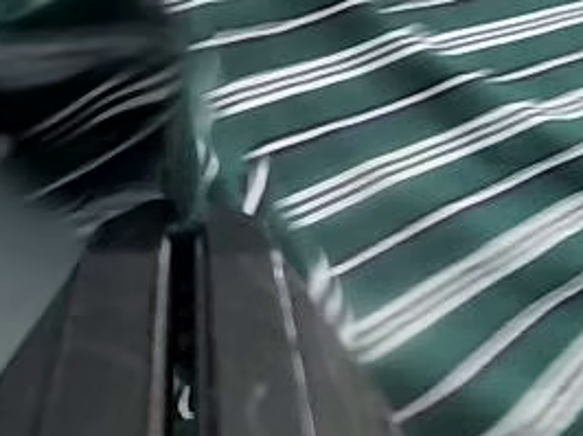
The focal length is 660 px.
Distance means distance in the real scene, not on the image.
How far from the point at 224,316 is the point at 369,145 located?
13.2cm

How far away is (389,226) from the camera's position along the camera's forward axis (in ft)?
0.609

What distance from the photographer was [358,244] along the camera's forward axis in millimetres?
177

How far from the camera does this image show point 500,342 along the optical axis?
0.611ft

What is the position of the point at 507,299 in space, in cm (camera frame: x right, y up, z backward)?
(5.6, -2.1, -19.6)

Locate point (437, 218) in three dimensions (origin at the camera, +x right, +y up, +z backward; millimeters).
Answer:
(39, 1, -196)

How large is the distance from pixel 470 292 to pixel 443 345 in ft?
0.067

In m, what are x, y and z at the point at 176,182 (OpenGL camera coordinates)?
(-0.016, 0.005, -0.090)

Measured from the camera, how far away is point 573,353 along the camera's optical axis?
0.198 m

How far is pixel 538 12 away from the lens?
27.6cm

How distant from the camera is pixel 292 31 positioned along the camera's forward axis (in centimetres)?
19.5

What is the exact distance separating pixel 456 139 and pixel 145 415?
0.558ft

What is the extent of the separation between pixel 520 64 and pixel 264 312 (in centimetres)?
21.0

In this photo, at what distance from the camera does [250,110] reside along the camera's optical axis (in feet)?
0.578

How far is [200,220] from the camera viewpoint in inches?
3.19

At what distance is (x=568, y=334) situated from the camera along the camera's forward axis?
0.201 meters

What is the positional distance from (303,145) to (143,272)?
0.115 meters
